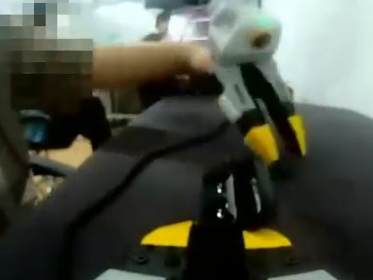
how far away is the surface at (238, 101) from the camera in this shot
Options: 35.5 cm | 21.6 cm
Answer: 21.6 cm
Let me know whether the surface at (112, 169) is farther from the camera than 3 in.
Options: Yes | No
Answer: Yes
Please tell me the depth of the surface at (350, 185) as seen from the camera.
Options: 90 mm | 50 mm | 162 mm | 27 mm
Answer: 162 mm
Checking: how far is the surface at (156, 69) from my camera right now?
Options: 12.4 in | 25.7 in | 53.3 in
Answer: 12.4 in
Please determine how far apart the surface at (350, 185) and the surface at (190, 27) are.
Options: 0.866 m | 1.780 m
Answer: 0.866 m
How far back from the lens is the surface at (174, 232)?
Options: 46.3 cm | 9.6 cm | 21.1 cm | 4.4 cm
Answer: 9.6 cm
